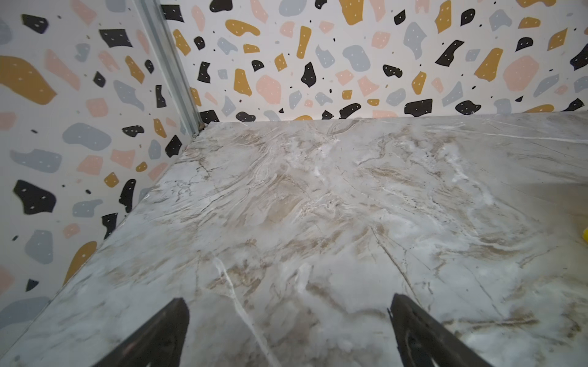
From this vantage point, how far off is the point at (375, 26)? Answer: Approx. 378 mm
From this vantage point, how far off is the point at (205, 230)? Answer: Approx. 257 mm
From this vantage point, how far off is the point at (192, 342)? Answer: Approx. 171 mm
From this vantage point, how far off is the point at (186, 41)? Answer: Approx. 416 mm
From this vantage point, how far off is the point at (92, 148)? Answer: Approx. 301 mm
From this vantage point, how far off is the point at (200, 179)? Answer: Approx. 335 mm
